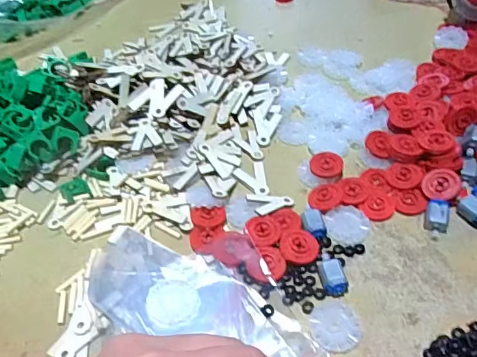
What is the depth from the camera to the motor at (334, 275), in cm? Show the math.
Edge pixels: (327, 258), (339, 297)
Real size parallel to the image plane ≈ 3.3 cm
Apparent size = sqrt((339 - 327)^2 + (297 - 258)^2) = 41 px
Focal length ≈ 460 px
Depth = focal length * real size / apparent size = 460 * 3.3 / 41 = 37.0 cm
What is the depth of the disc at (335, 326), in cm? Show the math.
Edge pixels: (335, 299), (335, 353)
Real size parallel to the image plane ≈ 4.2 cm
Apparent size = 353 - 299 = 54 px
Depth = focal length * real size / apparent size = 460 * 4.2 / 54 = 35.8 cm
